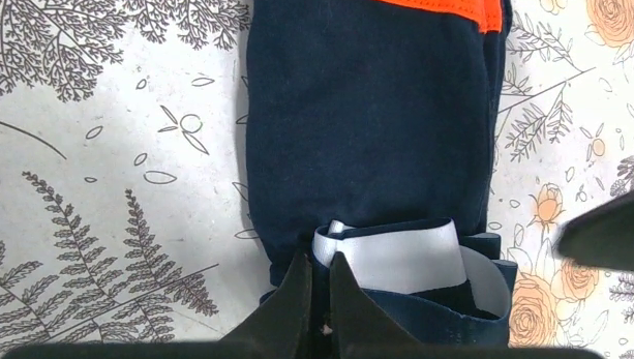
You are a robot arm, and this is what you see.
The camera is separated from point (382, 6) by 6 inches.
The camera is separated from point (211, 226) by 6 inches.
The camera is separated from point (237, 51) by 6 inches.
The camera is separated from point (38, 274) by 5 inches.
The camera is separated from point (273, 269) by 6 inches.
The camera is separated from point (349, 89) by 6 inches.
